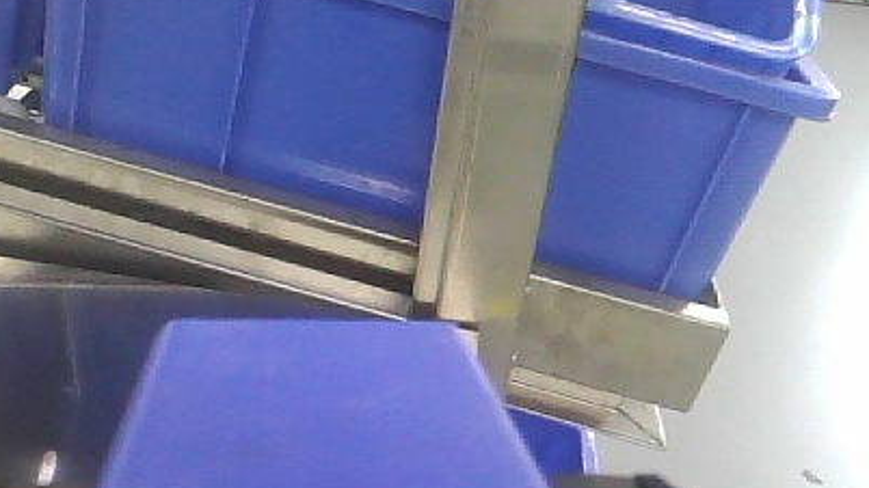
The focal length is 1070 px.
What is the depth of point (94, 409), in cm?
51.0
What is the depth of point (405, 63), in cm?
61.4
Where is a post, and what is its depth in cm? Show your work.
Pixel: (515, 61)
Edges: (447, 58), (570, 83)
Size in pixels = √((570 − 447)² + (83 − 58)²) = 126 px
Real size ≈ 6.2 cm
Distance = focal length × real size / size in pixels = 1070 × 6.2 / 126 = 52.7 cm
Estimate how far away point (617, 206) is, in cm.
62.7
